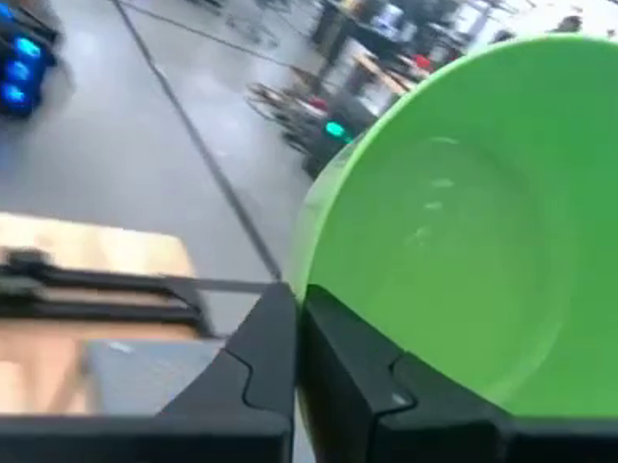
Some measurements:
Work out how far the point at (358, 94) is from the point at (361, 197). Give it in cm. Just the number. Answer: 375.8
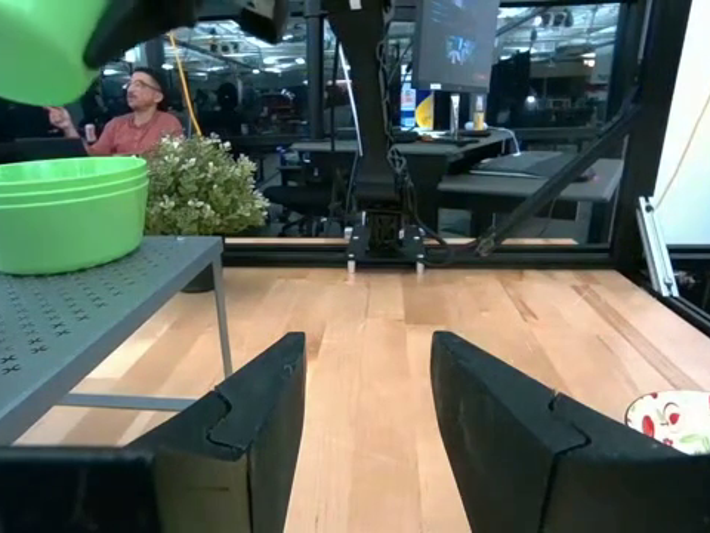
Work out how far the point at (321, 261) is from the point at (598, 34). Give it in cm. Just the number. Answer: 296.5
